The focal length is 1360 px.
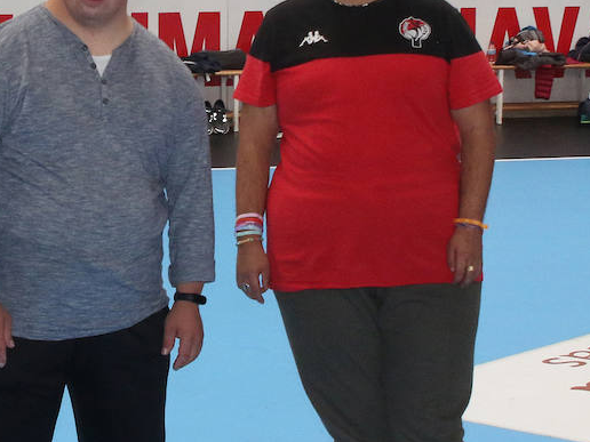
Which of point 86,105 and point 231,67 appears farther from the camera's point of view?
point 231,67

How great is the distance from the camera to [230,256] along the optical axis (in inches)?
304

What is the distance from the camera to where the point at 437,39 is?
3474mm

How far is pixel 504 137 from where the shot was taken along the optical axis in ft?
41.5

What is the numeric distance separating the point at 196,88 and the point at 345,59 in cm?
38

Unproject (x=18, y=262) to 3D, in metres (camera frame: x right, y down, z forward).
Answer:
(-0.64, 0.10, 3.15)

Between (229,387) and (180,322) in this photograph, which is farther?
(229,387)

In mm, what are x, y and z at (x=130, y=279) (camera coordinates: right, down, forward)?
(-383, 138, 3192)

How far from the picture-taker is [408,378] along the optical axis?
3436 mm

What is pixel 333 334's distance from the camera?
3.46 m

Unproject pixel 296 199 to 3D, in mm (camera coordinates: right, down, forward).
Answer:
(3, -55, 3465)

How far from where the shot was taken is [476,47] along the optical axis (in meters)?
3.50

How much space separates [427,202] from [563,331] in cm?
286

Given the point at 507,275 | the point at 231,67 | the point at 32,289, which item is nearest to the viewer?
the point at 32,289

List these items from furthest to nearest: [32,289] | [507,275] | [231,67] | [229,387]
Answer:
[231,67]
[507,275]
[229,387]
[32,289]

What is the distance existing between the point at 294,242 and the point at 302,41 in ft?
1.68

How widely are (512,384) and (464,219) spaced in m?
2.01

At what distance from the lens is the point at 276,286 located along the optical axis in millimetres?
3507

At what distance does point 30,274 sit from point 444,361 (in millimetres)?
1033

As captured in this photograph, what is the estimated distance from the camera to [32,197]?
3.13 m

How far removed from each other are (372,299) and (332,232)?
0.21 m

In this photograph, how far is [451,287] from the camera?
3485 mm

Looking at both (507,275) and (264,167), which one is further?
(507,275)
